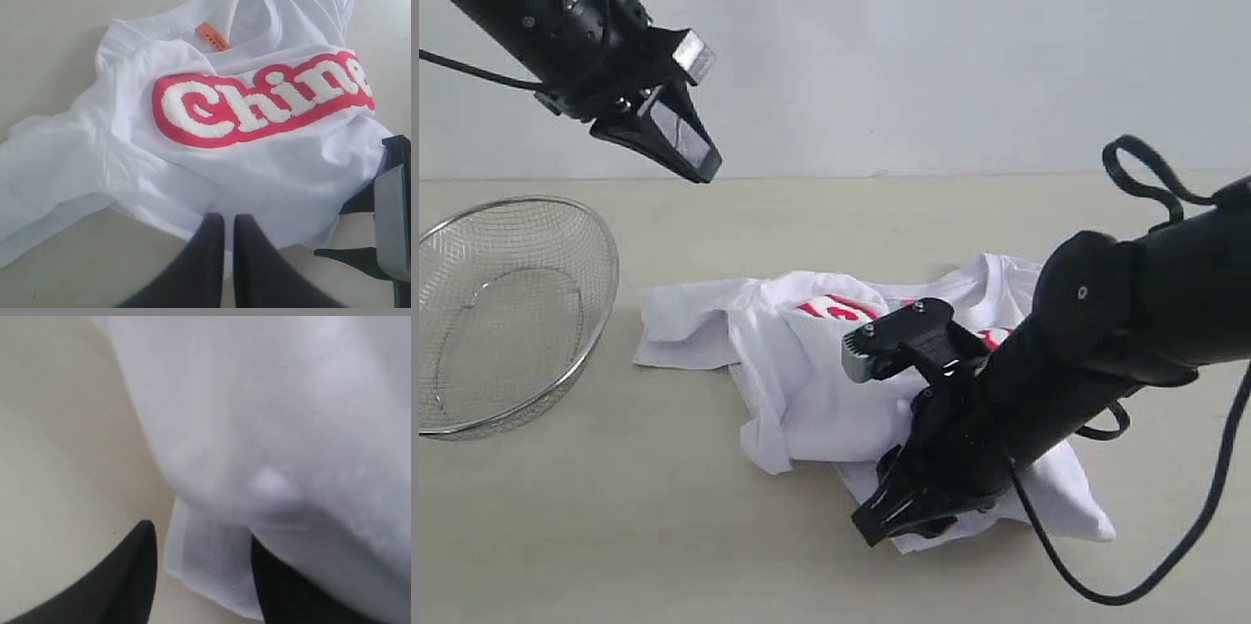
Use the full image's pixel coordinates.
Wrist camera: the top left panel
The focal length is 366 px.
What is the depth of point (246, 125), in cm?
29.9
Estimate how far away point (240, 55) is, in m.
0.36
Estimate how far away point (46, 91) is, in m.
0.31
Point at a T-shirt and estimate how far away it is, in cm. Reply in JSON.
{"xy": [261, 171], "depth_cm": 28.3}
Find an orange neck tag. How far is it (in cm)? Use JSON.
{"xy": [212, 36], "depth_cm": 35.1}
